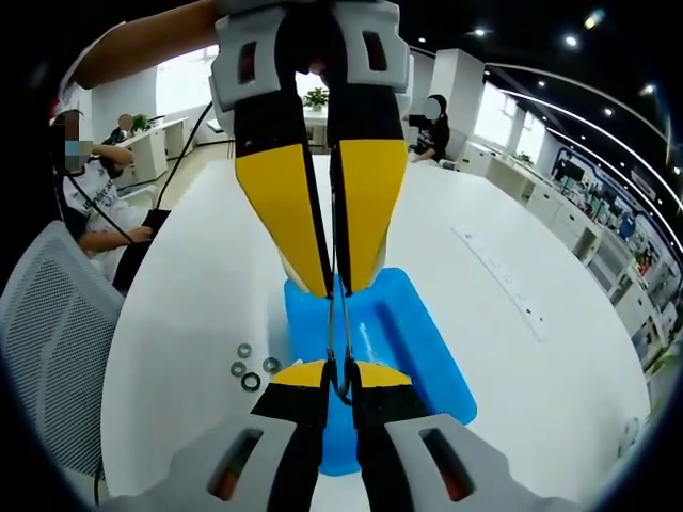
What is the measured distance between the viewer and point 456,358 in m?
0.212

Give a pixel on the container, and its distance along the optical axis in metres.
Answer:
(411,342), 0.206 metres

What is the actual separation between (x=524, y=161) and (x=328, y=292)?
5207 millimetres

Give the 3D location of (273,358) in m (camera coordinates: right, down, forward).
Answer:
(-0.066, 0.092, 0.191)

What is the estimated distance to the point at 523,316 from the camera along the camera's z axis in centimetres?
26.5

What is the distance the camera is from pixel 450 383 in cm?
14.8

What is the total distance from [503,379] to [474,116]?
4.654m

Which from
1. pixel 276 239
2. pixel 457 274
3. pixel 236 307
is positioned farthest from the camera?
pixel 457 274

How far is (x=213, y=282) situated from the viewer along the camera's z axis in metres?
0.249

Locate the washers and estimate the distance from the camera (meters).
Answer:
[251,383], 0.169 meters

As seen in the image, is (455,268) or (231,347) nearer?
(231,347)

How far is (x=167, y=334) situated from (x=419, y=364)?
0.265 metres

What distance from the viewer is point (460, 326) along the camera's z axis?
24.6cm

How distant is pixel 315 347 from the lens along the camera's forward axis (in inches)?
8.12

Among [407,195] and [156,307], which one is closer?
[156,307]

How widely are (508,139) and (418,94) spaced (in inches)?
88.68

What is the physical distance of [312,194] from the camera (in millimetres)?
65

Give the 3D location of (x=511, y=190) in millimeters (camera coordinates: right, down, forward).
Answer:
(2217, -935, 2272)

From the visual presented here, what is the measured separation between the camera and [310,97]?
7.932 ft
